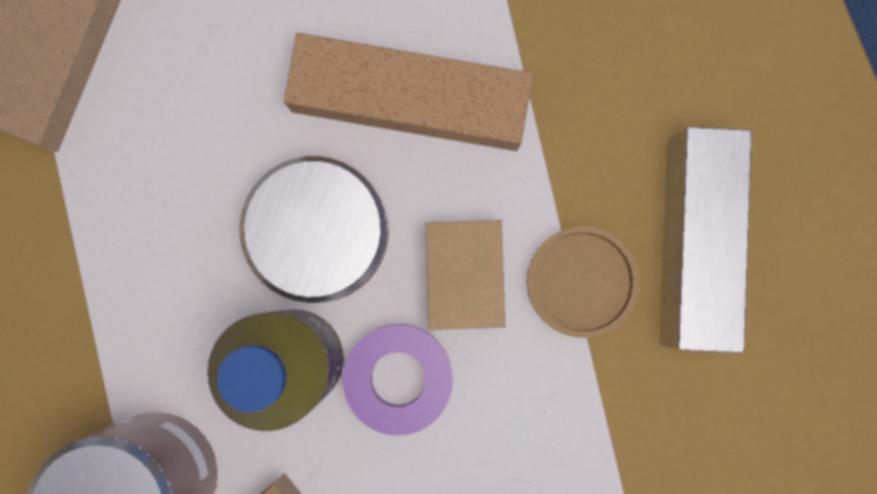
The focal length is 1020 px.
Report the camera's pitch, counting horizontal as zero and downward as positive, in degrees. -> 88°
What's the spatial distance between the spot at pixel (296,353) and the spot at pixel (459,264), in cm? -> 13cm
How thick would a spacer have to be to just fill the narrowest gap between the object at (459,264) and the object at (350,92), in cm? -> 4cm
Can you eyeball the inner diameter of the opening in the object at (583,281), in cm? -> 6cm
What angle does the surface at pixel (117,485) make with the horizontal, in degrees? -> 0°
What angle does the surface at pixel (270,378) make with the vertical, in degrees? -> 90°
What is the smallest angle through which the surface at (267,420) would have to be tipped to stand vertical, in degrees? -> 30°
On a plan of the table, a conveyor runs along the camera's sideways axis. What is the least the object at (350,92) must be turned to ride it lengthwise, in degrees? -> 10°
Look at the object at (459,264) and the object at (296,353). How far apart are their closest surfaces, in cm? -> 5cm
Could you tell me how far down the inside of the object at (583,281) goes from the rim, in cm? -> 1cm
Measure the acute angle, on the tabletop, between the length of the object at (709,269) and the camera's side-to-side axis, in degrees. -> 87°
